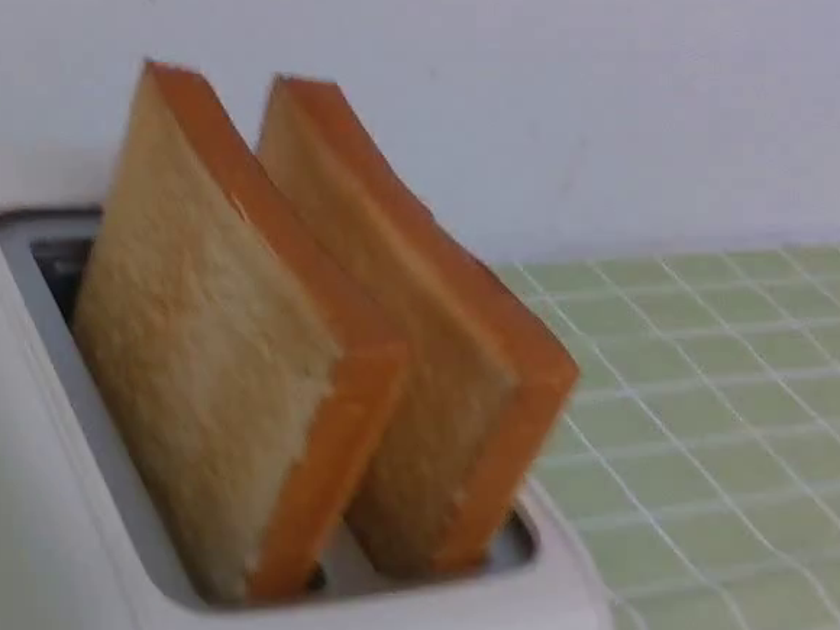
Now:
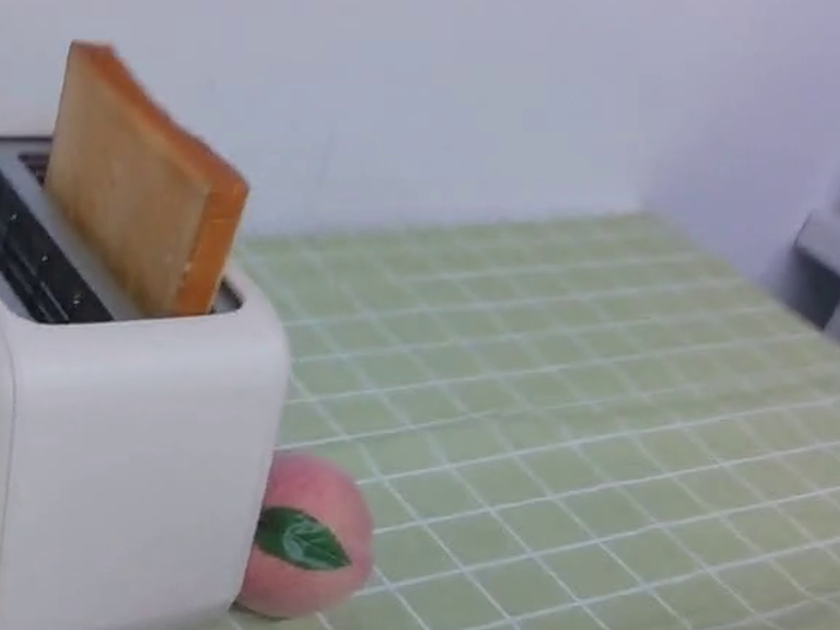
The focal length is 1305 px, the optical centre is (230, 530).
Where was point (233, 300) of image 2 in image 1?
[524, 541]
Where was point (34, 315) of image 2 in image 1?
[192, 576]
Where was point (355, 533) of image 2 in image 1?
out of view
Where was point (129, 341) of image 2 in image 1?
out of view
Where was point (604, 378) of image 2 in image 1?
out of view
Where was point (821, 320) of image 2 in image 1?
out of view
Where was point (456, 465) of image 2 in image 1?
out of view
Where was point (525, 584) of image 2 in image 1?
out of view
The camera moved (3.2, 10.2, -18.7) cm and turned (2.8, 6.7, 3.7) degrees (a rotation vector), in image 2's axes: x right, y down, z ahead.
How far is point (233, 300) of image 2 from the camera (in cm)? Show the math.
In image 1: (524, 541)
Lens distortion: small
Corrected for the turn = (524, 541) rotated by (-2.8, -6.7, -3.7) degrees = (370, 590)
Disparity in y = 590 - 300 = 290 px
Pixels from centre = 590 - 530 = 60 px
Depth = (focal length * move down - pixels from centre * move ahead) / disparity = (1305 * 10.2 - 60 * (-18.7)) / 290 = (13311 - (-1122)) / 290 = 14433 / 290 = 49.8 cm
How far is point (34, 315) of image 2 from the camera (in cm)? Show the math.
In image 1: (192, 576)
Lens distortion: small
Corrected for the turn = (192, 576) rotated by (-2.8, -6.7, -3.7) degrees = (43, 648)
Disparity in y = 648 - 315 = 333 px
Pixels from centre = 648 - 530 = 118 px
Depth = (focal length * move down - pixels from centre * move ahead) / disparity = (1305 * 10.2 - 118 * (-18.7)) / 333 = (13311 - (-2206.6)) / 333 = 15517.6 / 333 = 46.6 cm
